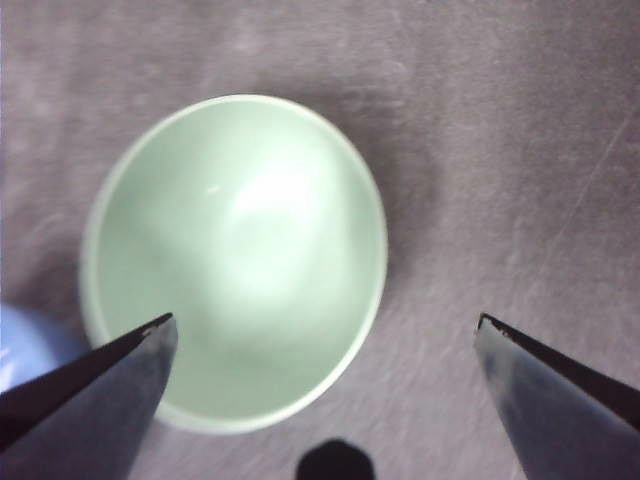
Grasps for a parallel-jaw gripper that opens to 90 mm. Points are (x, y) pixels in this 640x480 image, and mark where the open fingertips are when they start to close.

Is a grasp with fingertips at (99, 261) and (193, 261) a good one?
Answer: Yes

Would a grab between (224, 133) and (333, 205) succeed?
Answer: No

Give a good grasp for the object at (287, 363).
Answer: [[263, 238], [289, 98]]

